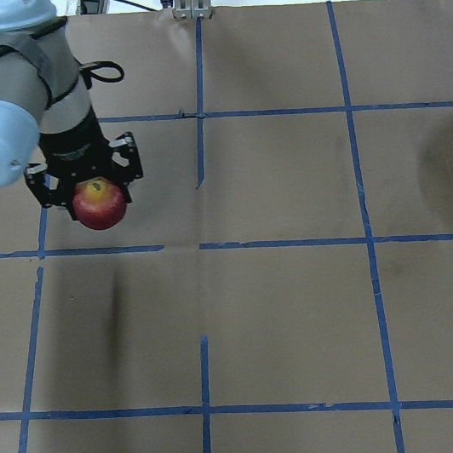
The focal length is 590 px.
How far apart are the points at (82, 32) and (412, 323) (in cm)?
75.0
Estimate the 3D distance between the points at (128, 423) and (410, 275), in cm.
44.6
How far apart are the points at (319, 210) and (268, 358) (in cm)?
24.4
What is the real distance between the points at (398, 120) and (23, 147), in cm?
67.1
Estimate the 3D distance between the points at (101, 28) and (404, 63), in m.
0.53
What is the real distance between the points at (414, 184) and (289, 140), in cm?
20.3
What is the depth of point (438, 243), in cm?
86.5
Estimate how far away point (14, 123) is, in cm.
48.6
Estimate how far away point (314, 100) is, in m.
0.98
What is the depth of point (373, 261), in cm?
86.1
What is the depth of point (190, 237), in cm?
89.2
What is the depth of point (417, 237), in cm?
87.0
